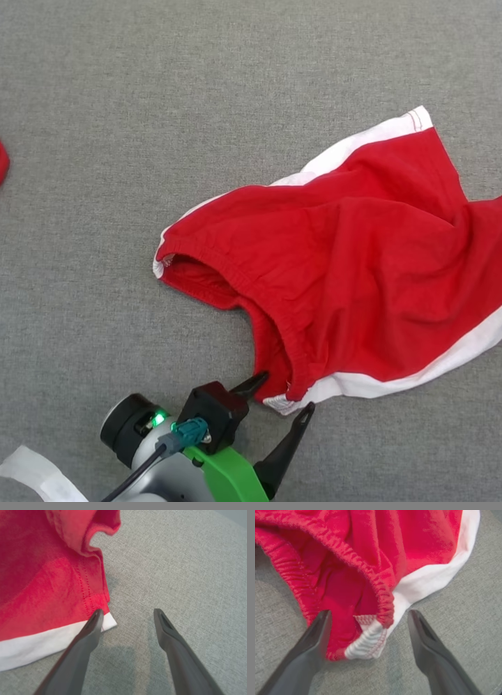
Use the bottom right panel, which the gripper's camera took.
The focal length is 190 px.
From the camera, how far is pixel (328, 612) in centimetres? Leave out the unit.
9.2
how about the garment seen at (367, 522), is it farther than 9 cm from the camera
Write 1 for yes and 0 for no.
1
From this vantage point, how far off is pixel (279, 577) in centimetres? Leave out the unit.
11.9
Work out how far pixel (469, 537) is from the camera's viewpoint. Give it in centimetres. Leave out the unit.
17.9
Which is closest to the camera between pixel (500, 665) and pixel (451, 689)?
pixel (451, 689)
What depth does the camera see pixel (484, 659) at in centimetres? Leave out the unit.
15.5
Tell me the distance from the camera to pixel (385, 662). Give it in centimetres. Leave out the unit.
12.4
